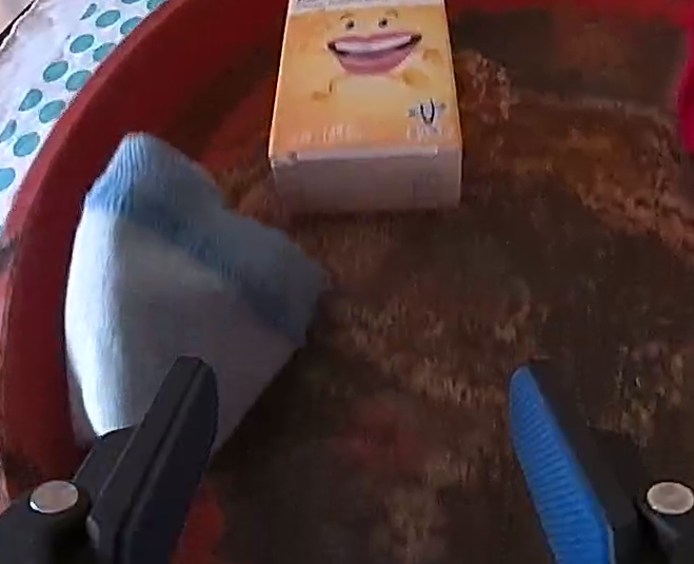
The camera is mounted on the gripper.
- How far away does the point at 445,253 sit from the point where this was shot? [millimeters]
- 179 mm
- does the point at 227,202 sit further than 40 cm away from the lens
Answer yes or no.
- No
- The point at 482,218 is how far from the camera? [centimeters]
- 18.3 cm
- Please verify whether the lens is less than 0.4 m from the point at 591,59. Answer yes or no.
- Yes
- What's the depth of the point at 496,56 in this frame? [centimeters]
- 21.5 cm
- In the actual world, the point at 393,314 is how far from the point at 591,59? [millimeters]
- 120 mm
